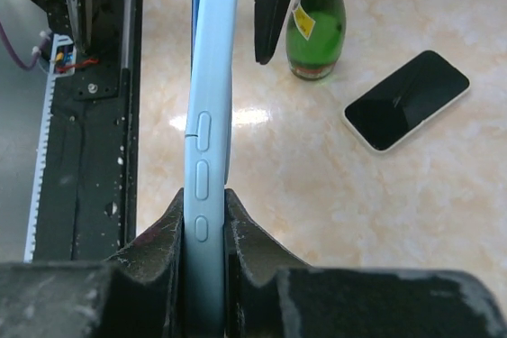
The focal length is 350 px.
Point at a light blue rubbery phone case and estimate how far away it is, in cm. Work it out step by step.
Position in the image: (207, 133)
Endpoints: (185, 133), (229, 135)
Size in pixels = √((229 − 185)² + (135 − 133)²) = 44 px
Physical size ≈ 1.3 cm
Distance from the camera = focal length × physical size / size in pixels = 350 × 1.3 / 44 = 10.3 cm
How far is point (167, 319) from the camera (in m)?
0.066
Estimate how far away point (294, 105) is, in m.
0.462
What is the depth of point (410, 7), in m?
0.482
